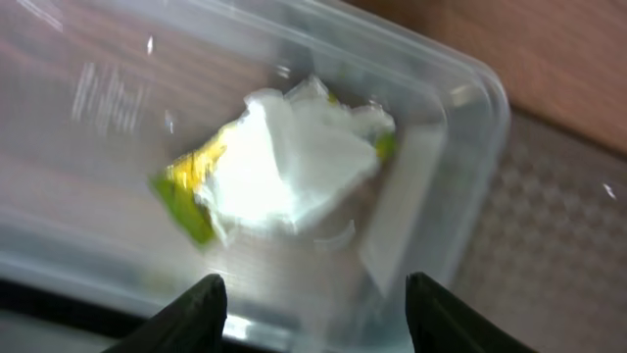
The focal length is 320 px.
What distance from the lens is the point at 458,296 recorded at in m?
0.23

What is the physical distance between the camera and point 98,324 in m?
0.22

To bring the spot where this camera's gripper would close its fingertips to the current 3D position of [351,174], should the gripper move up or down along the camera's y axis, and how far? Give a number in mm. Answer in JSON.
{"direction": "up", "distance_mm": 35}

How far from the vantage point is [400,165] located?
0.22 metres

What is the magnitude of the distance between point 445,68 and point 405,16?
0.148 feet

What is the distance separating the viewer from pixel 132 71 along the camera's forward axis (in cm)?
20.4

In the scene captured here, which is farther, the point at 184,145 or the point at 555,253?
the point at 555,253

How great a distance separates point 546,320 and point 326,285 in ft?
0.57

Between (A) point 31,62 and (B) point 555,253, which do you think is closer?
(A) point 31,62

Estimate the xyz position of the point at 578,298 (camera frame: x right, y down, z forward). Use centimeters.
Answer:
(20.2, 9.4, 24.2)

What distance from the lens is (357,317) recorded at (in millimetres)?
230

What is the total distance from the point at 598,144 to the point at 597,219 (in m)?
0.06

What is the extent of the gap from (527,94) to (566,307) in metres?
0.17

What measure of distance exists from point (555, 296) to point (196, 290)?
275 mm

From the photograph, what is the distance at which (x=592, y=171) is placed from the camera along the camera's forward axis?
9.19 inches

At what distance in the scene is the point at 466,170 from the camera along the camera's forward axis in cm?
22.6

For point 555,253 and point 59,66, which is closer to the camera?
point 59,66

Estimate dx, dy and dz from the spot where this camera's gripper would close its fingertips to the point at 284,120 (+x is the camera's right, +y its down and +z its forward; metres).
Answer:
(-0.016, -0.064, 0.077)

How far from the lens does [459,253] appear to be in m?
0.23

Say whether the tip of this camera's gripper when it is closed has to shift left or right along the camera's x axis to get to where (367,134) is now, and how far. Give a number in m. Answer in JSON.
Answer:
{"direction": "right", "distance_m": 0.034}

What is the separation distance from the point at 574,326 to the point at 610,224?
83mm

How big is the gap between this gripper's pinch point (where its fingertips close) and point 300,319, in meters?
0.15

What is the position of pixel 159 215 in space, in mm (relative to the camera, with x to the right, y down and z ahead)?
(-106, 26, 214)

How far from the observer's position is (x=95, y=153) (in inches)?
8.15

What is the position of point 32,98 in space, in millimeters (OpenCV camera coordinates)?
(-181, -50, 201)
